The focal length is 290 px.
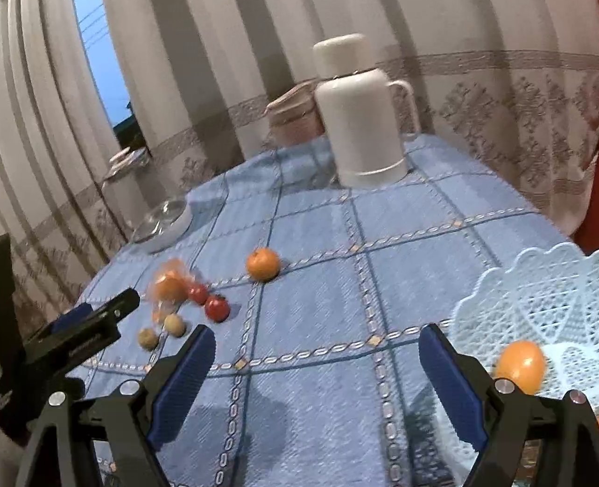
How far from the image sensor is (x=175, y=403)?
0.246 feet

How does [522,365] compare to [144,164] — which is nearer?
[522,365]

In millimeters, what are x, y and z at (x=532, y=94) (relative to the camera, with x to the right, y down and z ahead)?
(575, -381, 465)

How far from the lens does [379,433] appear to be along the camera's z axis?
0.160 metres

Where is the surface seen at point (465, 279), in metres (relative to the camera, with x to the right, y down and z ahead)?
(0.158, 0.033, 0.240)

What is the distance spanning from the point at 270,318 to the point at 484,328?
206 mm

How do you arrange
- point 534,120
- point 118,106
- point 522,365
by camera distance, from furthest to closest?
point 118,106 > point 534,120 > point 522,365

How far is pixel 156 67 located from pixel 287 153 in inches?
15.82

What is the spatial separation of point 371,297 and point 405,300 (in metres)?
0.034

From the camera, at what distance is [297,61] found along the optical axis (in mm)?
520

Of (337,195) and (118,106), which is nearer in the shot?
(337,195)

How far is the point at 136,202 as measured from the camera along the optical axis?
531mm

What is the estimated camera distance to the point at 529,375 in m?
0.119

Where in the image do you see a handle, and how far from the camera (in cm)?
(413, 107), 38.7 cm

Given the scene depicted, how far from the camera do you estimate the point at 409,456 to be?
13.8 centimetres

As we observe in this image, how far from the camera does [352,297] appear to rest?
0.277m

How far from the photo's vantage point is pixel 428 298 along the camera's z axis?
240 millimetres

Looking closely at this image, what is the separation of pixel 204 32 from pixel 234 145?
0.297 m
